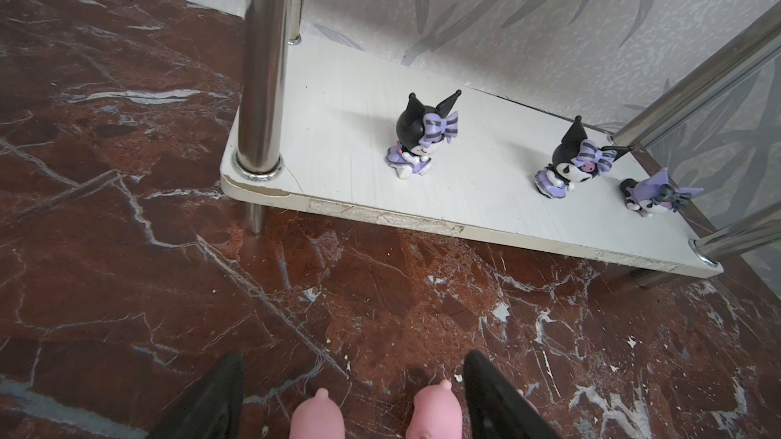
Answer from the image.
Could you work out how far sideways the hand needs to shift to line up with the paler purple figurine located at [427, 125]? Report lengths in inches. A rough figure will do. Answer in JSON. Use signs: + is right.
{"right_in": 2}
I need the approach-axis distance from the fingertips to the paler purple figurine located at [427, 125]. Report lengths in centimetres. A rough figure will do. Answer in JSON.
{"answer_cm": 13}
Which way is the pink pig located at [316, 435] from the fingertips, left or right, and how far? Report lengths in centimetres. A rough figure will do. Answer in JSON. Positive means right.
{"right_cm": -2}
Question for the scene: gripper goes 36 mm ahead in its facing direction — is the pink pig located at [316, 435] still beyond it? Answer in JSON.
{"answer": false}
